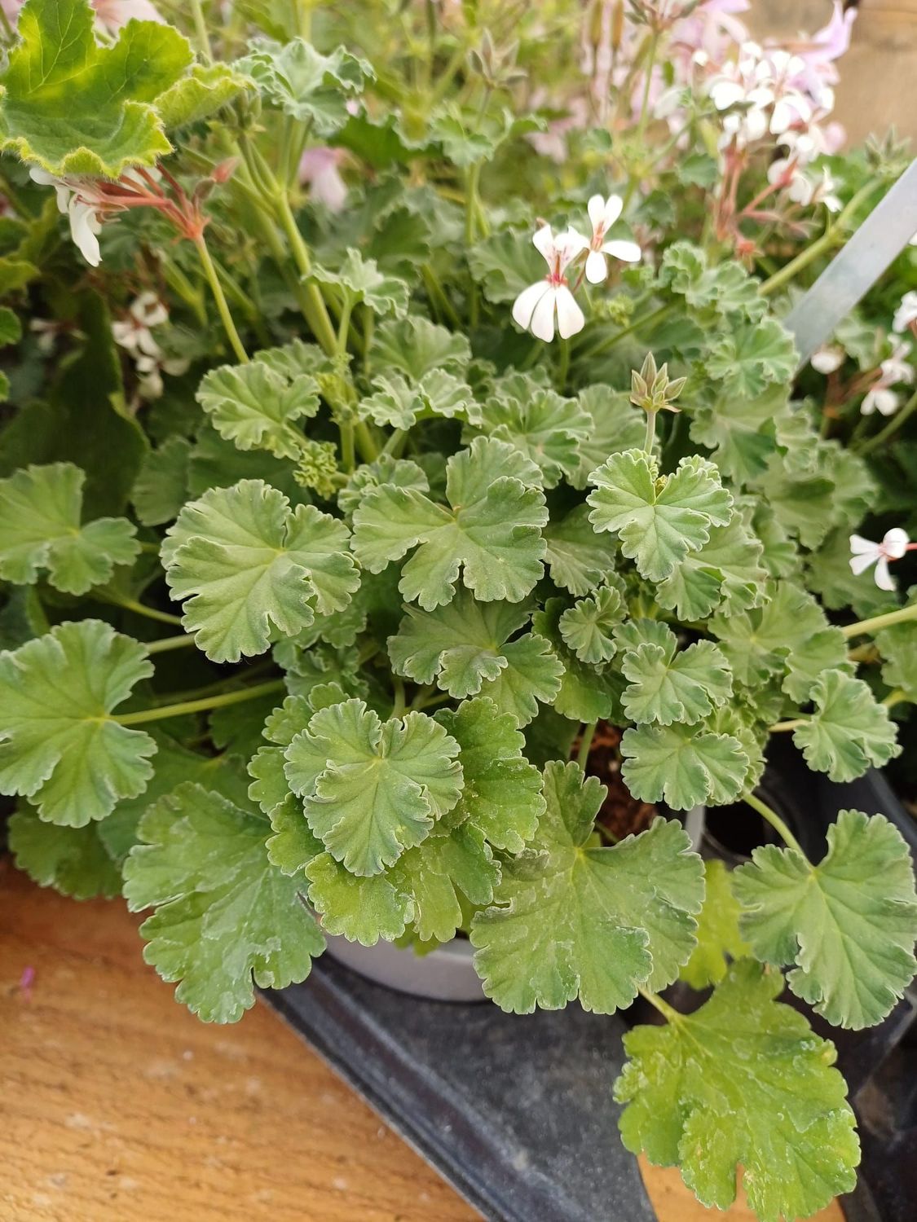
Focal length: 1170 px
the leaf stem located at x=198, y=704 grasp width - 0.1 in
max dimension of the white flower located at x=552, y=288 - 1.0 in
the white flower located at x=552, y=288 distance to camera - 10.9 in
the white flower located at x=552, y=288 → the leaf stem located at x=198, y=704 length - 5.4 in
